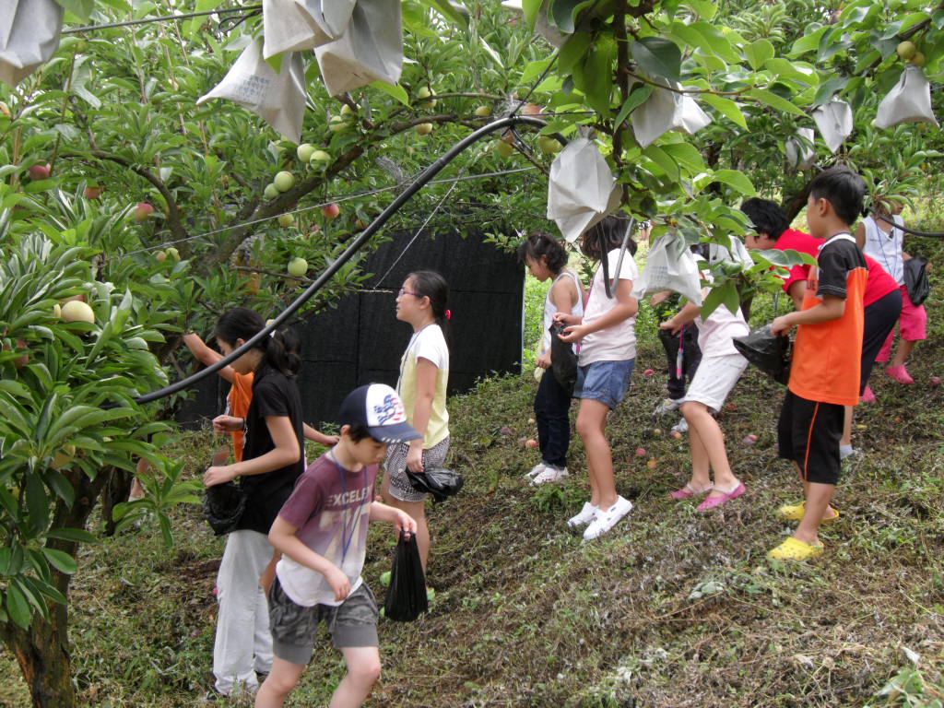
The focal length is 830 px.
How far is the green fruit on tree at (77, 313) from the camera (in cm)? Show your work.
Opposite edges: (60, 312), (94, 312)
Real size ≈ 8.1 cm
Size in the image = 94 − 60 = 34 px
Depth = focal length × real size ÷ size in the image = 830 × 8.1 ÷ 34 = 197.7 cm
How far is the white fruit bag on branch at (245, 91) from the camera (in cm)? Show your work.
Opposite edges: (199, 98), (300, 140)
Real size ≈ 20.1 cm
Size in the image = √((300 − 199)² + (140 − 98)²) = 109 px
Depth = focal length × real size ÷ size in the image = 830 × 20.1 ÷ 109 = 153.1 cm
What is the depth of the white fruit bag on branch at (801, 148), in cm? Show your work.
Opposite edges: (800, 127), (800, 168)
Real size ≈ 15.2 cm
Size in the image = 168 − 127 = 41 px
Depth = focal length × real size ÷ size in the image = 830 × 15.2 ÷ 41 = 307.7 cm
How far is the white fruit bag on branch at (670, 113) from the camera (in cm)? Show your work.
Opposite edges: (633, 134), (707, 114)
Real size ≈ 14.9 cm
Size in the image = √((707 − 633)² + (134 − 114)²) = 77 px
Depth = focal length × real size ÷ size in the image = 830 × 14.9 ÷ 77 = 160.6 cm
